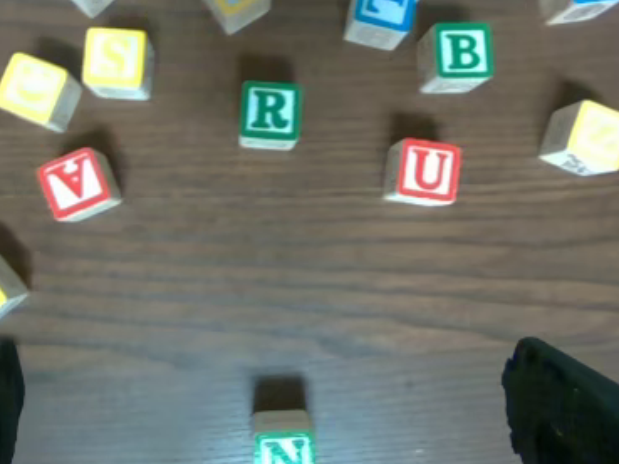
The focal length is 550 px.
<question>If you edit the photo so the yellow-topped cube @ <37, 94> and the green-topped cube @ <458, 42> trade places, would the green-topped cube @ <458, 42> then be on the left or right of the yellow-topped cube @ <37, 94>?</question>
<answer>left</answer>
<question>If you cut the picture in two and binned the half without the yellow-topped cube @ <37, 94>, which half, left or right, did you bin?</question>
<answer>right</answer>
